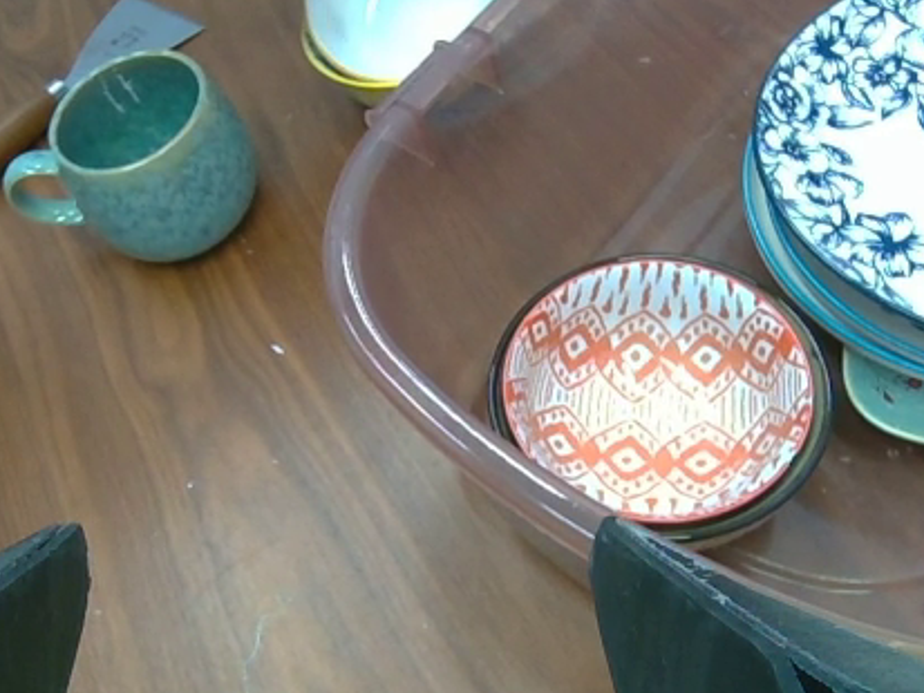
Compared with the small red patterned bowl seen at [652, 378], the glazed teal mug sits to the left in the photo.
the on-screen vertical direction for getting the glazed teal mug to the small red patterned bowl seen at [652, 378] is down
